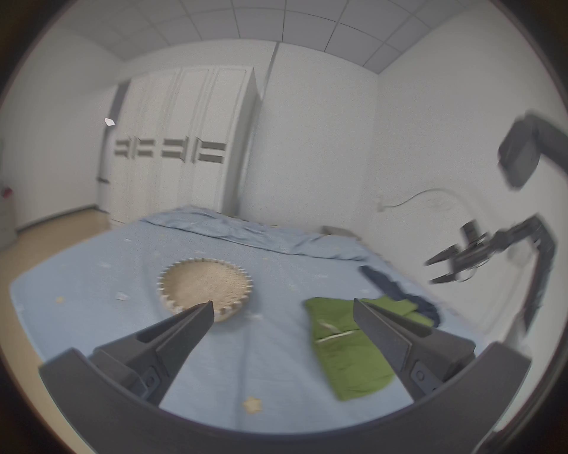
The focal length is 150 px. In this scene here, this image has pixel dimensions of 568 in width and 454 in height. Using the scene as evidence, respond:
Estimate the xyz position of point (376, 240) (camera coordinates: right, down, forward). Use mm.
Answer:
(912, 128, 1383)

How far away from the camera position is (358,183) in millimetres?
1923

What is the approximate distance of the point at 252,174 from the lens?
5.925 feet

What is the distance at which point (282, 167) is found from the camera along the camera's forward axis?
1.813 m

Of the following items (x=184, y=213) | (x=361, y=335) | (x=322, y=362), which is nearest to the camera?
(x=322, y=362)

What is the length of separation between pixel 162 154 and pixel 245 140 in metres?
0.926

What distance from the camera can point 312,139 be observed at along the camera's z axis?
5.721 ft

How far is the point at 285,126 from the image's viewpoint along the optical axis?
1684 mm

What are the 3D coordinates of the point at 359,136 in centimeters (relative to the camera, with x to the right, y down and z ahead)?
(101.6, -122.1, 175.1)

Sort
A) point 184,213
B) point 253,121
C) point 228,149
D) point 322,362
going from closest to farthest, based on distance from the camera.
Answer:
point 322,362
point 184,213
point 228,149
point 253,121

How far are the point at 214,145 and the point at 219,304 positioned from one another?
4.409 feet

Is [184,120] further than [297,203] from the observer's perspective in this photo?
No

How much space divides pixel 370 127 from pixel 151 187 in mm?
2782

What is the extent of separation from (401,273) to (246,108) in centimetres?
205.4

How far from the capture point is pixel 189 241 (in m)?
0.757

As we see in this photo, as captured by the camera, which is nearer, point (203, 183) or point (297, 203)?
point (203, 183)

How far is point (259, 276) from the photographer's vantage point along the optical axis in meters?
0.614

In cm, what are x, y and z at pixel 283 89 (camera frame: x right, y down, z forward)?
(-1.6, -175.3, 153.5)

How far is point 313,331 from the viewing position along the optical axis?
0.372 m

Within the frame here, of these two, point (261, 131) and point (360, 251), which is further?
point (261, 131)

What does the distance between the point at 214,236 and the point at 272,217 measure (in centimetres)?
112.6

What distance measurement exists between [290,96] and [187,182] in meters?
1.615

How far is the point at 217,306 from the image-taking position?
390mm
